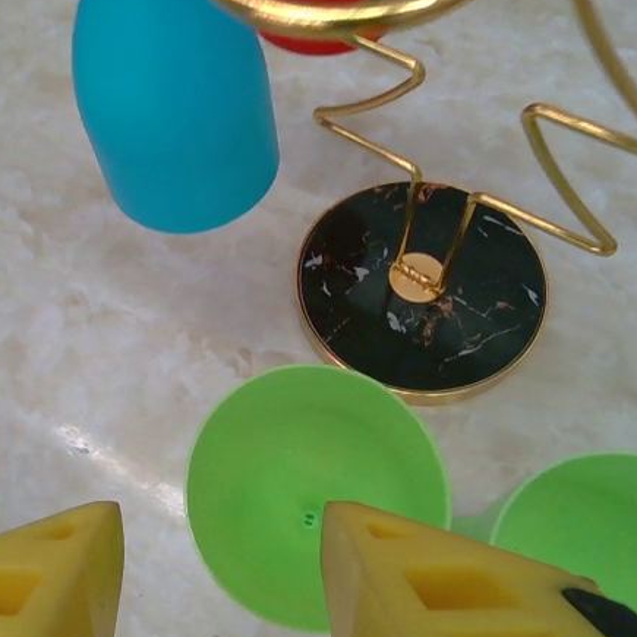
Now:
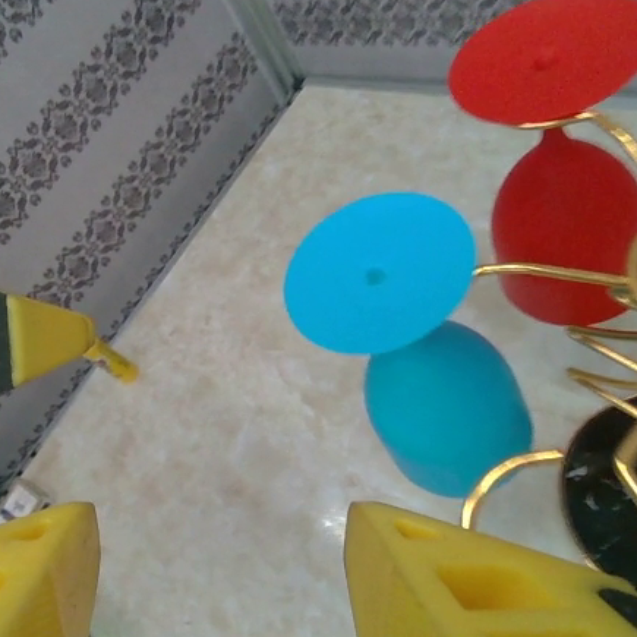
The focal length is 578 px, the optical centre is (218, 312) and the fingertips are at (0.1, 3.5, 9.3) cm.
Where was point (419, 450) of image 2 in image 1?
[132, 143]
